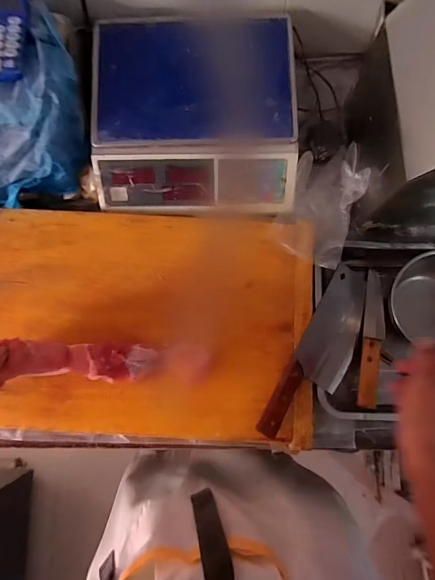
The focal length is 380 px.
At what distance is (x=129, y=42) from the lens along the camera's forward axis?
0.626m

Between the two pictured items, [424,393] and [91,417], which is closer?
[424,393]

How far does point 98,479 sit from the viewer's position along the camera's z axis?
1274 mm

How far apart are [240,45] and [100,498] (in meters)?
1.334

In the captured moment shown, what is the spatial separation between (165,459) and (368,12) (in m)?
1.023

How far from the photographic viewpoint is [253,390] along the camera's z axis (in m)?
0.600

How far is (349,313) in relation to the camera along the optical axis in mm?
643

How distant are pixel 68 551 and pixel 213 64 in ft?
4.993

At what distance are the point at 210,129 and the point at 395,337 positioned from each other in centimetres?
46.2

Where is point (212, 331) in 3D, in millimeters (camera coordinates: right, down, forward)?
(-8, 68, 622)

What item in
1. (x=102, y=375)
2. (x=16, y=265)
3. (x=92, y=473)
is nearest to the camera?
(x=102, y=375)

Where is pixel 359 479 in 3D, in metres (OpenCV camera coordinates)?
(0.520, 0.693, 1.401)

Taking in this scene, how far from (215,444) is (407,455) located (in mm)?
297

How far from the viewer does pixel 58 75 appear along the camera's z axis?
0.565 meters

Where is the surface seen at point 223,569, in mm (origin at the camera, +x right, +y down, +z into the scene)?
(6, 286, 390)

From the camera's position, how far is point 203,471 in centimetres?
66.6

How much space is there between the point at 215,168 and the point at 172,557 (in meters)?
0.539

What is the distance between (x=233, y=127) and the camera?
60.3 cm

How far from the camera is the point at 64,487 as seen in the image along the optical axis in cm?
130.0

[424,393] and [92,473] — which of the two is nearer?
[424,393]

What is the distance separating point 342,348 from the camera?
2.058ft

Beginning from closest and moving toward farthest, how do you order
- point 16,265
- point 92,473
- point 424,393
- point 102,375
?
point 424,393 < point 102,375 < point 16,265 < point 92,473

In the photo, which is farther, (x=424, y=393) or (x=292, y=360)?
(x=292, y=360)
